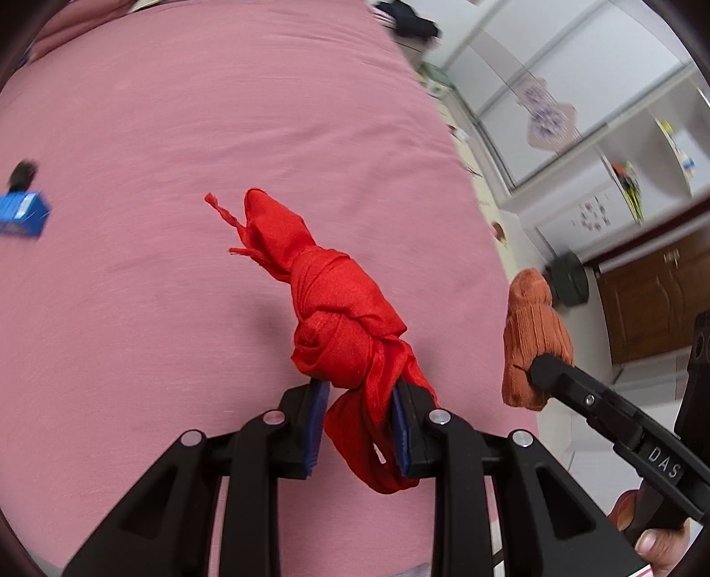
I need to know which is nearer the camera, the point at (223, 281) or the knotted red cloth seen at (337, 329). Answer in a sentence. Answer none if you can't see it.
The knotted red cloth seen at (337, 329) is the nearer one.

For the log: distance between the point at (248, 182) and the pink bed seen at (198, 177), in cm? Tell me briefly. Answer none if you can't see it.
Estimated: 6.9 centimetres.

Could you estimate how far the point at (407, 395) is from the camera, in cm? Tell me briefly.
8.8 centimetres, roughly.

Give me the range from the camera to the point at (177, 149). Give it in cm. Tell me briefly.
29.0 centimetres, roughly.

